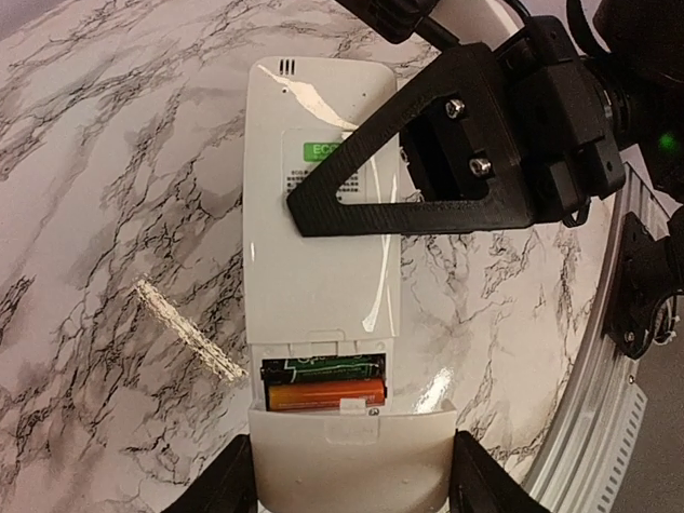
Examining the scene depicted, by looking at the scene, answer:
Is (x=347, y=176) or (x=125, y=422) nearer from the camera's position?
(x=347, y=176)

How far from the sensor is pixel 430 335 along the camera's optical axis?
0.25 meters

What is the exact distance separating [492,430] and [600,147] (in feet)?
0.73

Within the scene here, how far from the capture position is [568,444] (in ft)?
0.81

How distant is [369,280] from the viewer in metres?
0.12

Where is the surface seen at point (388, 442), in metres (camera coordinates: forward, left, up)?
(0.081, -0.011, -0.045)

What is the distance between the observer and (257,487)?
0.08 meters

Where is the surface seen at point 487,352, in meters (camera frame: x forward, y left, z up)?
(0.260, -0.113, -0.074)

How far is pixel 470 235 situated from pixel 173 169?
24.4 centimetres

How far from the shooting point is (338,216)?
0.12 metres

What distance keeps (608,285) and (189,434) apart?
1.373ft

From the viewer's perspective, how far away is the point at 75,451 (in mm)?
163

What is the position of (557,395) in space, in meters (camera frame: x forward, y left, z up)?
(0.262, -0.186, -0.120)

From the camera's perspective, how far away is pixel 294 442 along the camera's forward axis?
8.1cm

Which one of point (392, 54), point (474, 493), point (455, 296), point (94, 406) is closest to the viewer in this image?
point (474, 493)

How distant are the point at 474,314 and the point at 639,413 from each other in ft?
0.83

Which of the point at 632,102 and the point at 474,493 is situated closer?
the point at 474,493

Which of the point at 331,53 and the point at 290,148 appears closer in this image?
the point at 290,148

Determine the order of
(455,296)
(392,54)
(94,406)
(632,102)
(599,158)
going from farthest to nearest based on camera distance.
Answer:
(392,54) > (455,296) > (94,406) > (632,102) > (599,158)

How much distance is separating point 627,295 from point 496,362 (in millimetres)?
213

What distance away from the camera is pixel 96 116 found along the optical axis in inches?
9.74

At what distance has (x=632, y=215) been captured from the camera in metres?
0.38

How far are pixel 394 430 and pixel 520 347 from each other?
23.3cm
